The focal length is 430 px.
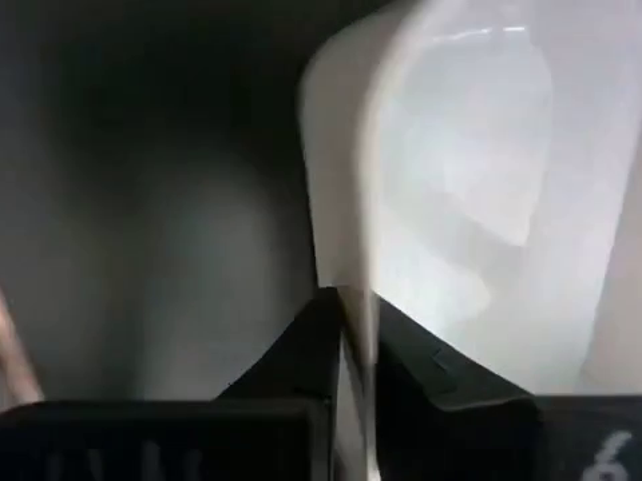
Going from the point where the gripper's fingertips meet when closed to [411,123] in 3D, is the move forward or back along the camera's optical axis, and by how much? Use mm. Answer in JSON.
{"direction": "forward", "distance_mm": 33}

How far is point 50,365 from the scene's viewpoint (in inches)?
6.08

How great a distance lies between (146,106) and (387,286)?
0.335ft

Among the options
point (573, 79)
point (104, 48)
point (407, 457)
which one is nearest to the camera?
point (407, 457)

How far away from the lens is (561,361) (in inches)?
8.32

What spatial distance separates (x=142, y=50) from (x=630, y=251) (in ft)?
0.68

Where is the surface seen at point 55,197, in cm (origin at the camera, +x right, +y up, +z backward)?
(-8.2, 1.3, -13.3)

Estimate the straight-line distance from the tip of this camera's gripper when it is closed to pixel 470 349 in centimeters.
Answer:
10.3

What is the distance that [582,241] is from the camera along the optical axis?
0.611ft

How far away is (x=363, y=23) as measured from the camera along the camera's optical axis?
5.10 inches

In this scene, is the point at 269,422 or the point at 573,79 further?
the point at 573,79

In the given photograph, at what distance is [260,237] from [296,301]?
0.098 ft

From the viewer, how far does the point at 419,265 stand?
166 millimetres

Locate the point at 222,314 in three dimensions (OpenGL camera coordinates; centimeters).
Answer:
(-3.6, -2.7, -16.1)

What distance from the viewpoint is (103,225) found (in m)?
0.14

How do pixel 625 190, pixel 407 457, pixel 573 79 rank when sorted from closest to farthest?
pixel 407 457 < pixel 573 79 < pixel 625 190

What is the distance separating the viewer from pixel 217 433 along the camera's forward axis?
0.04 m

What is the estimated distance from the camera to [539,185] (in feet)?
0.55

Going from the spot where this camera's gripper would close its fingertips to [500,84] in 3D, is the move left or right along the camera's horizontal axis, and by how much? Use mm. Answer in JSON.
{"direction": "right", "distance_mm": 51}

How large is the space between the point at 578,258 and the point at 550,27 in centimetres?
9.8

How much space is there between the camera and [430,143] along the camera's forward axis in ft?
0.48

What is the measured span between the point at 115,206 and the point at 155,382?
2.83 inches

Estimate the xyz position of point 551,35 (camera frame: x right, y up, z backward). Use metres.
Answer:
(0.076, 0.067, -0.144)

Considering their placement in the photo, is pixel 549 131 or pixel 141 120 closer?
pixel 141 120

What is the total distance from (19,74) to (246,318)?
104 millimetres

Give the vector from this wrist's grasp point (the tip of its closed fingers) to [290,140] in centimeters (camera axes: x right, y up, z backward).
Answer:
(-1.8, 5.1, -3.3)

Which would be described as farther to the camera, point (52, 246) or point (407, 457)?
point (52, 246)
